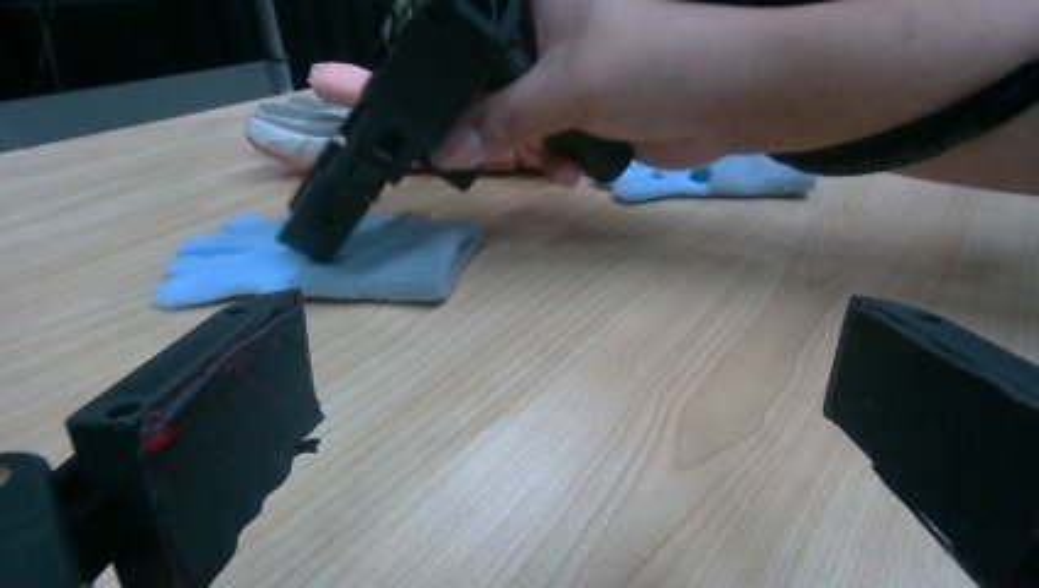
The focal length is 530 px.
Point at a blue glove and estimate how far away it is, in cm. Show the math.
Location: (405, 253)
Edge pixels: (169, 263), (475, 254)
Span in pixels = sqrt((475 - 169)^2 + (263 - 254)^2) = 306 px
Physical span ≈ 14.1 cm
Depth = focal length * physical span / span in pixels = 530 * 14.1 / 306 = 24.4 cm
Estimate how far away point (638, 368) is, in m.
0.19
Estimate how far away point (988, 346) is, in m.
0.07
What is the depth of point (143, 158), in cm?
36.2
